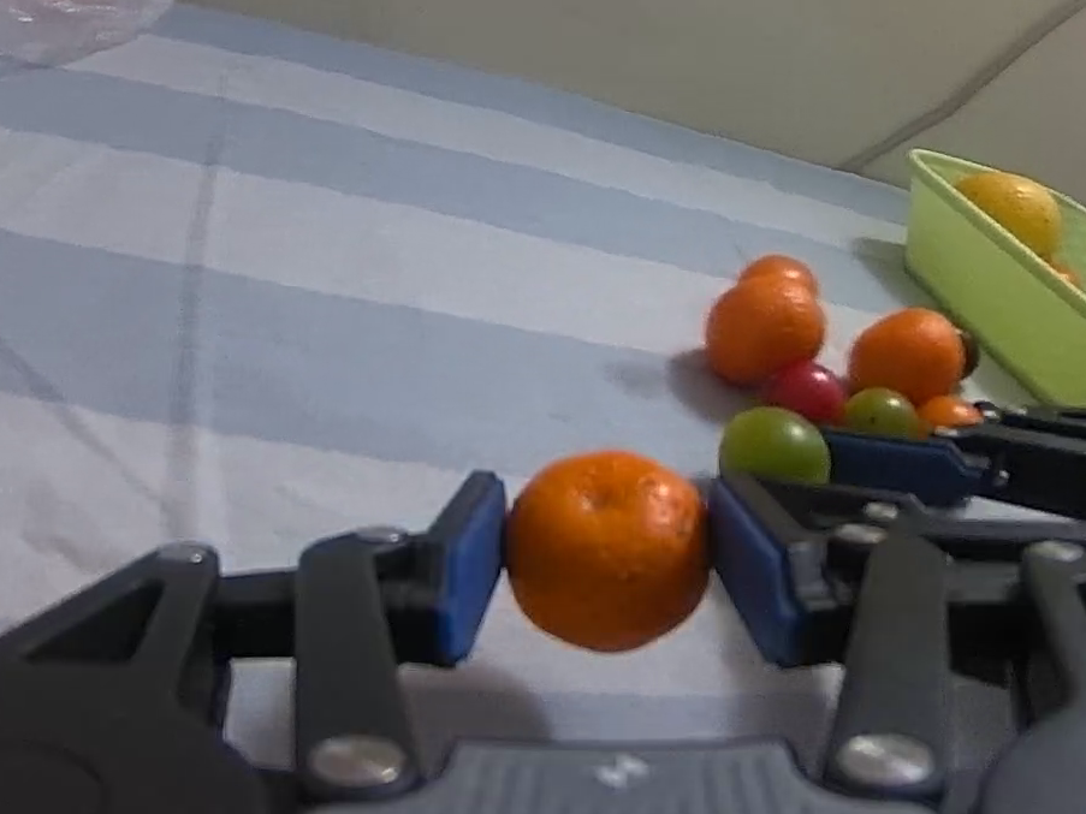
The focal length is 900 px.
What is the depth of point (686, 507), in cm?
14.3
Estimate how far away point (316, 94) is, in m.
0.36
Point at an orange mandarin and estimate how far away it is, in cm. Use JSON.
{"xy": [606, 564], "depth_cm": 13.5}
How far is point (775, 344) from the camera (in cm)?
27.2
